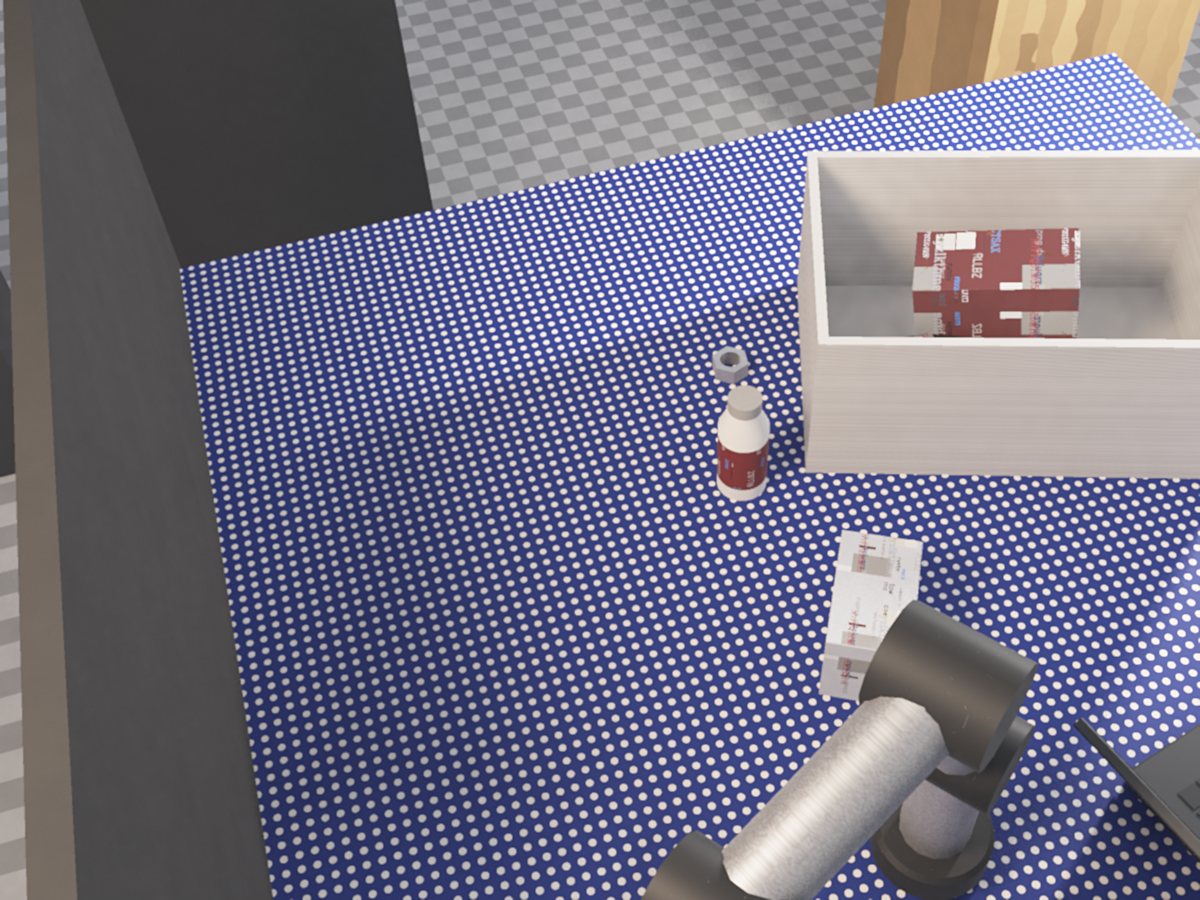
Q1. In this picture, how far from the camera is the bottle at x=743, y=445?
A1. Around 4.0 ft.

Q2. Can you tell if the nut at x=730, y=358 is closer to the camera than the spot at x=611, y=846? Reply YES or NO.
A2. NO.

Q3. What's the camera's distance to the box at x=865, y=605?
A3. Around 3.6 ft.

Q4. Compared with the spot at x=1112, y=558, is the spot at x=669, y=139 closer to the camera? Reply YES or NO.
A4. NO.

